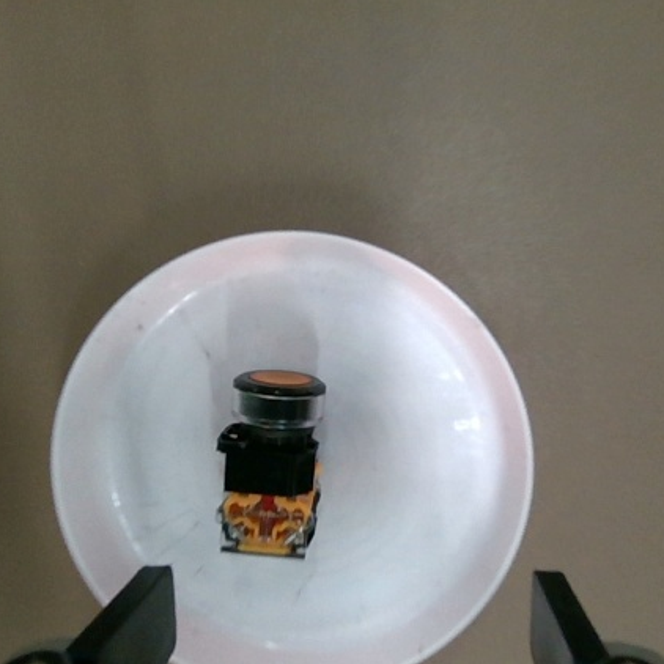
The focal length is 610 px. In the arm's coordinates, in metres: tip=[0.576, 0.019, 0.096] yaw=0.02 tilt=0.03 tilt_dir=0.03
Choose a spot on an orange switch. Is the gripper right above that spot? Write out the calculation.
Orange switch: at (272, 458)
Going straight down, the gripper lands at: (363, 486)
Gap right in the picture: about -0.033 m
Gap up in the picture: about 0.019 m
Picture right, in the arm's axes = (cos(yaw), sin(yaw)) = (cos(0.02), sin(0.02)) = (1.000, 0.020)
Picture up, in the arm's axes = (-sin(yaw), cos(yaw)) = (-0.020, 1.000)
Move = gap right * picture right + gap up * picture up = -0.033 * (1.000, 0.020) + 0.019 * (-0.020, 1.000) = (-0.033, 0.018) m
New position = tip + move = (0.576, 0.019) + (-0.033, 0.018) = (0.543, 0.037) m
Length of the move = sqrt((-0.033)^2 + 0.018^2) = 0.038 m
Lined up (within 0.02 m)? 0.038 >= 0.02, so no
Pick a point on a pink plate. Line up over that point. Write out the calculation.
Pink plate: at (419, 458)
Going straight down, the gripper lands at: (363, 486)
Gap right in the picture: about 0.022 m
Gap up in the picture: about 0.012 m
Picture right, in the arm's axes = (cos(yaw), sin(yaw)) = (cos(0.02), sin(0.02)) = (1.000, 0.020)
Picture up, in the arm's axes = (-sin(yaw), cos(yaw)) = (-0.020, 1.000)
Move = gap right * picture right + gap up * picture up = 0.022 * (1.000, 0.020) + 0.012 * (-0.020, 1.000) = (0.022, 0.012) m
New position = tip + move = (0.576, 0.019) + (0.022, 0.012) = (0.598, 0.031) m
Length of the move = sqrt(0.022^2 + 0.012^2) = 0.025 m
Lined up before moving (within 0.02 m)? 0.025 >= 0.02, so no
